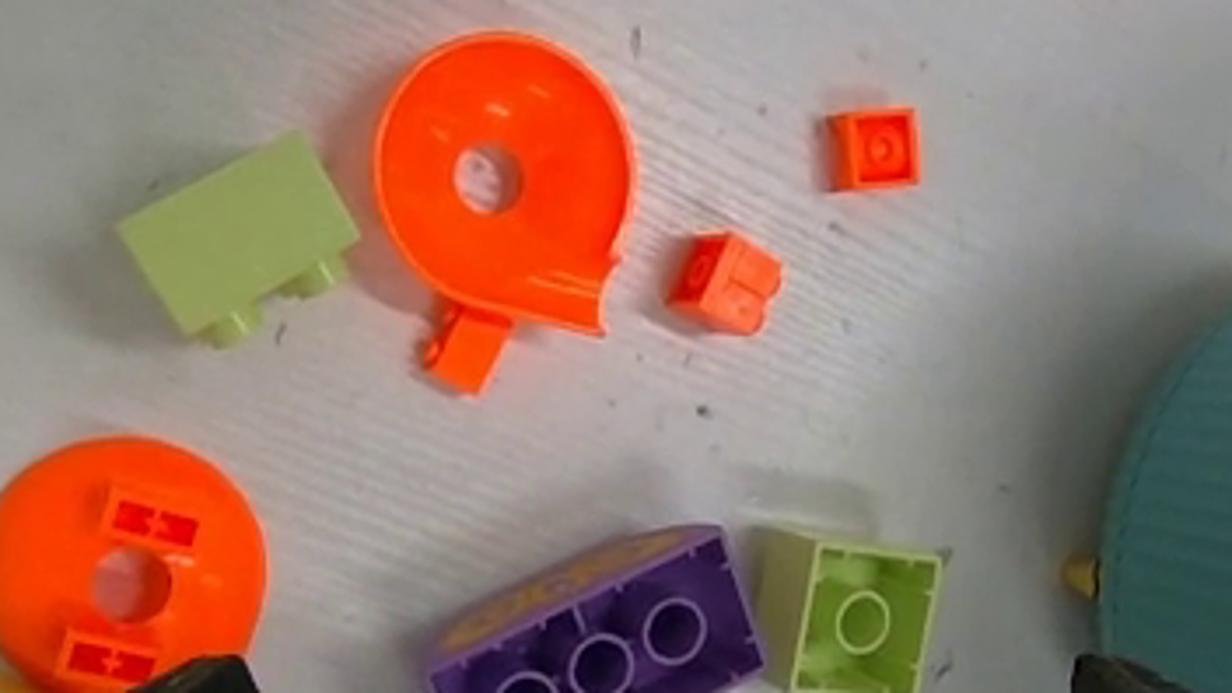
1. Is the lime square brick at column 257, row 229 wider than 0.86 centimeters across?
yes
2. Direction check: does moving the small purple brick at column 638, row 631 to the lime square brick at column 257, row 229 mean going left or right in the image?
left
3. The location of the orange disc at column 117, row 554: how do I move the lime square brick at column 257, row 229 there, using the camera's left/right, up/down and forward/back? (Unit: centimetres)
left: 3, then down: 5, then forward: 2
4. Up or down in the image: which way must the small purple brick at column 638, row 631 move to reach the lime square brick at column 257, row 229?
up
